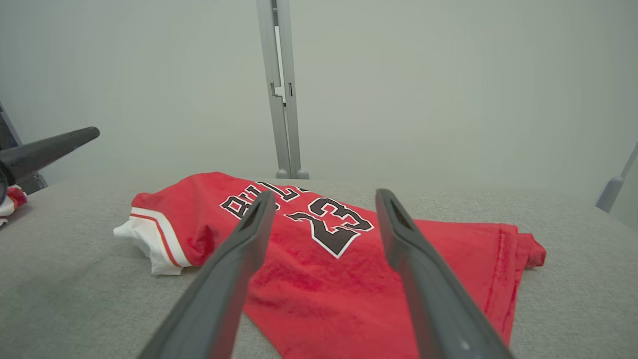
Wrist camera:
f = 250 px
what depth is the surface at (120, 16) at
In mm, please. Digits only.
656
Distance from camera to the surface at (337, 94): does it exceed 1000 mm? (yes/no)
no
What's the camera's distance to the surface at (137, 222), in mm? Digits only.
281
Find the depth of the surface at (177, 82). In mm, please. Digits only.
725
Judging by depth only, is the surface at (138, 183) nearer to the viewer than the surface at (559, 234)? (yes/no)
no
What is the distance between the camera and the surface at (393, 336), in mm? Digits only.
198
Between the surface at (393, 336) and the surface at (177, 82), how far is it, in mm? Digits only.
817
